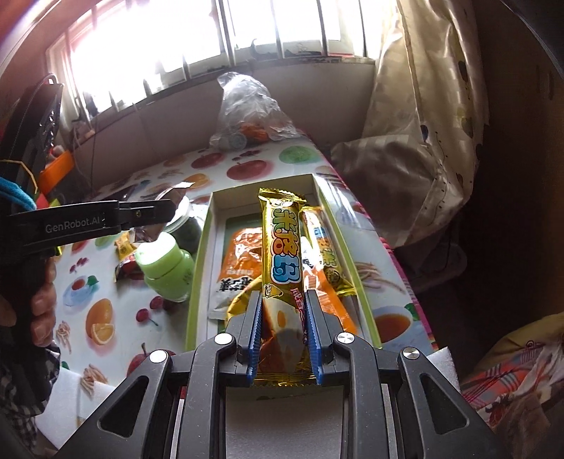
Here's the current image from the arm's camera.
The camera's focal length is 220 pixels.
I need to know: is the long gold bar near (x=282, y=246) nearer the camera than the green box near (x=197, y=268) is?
Yes

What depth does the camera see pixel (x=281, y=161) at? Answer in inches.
16.4in

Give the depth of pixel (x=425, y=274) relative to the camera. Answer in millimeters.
533mm

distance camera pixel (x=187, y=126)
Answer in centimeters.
55.4cm

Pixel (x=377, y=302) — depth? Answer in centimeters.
18.4cm

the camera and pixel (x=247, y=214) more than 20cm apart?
Yes

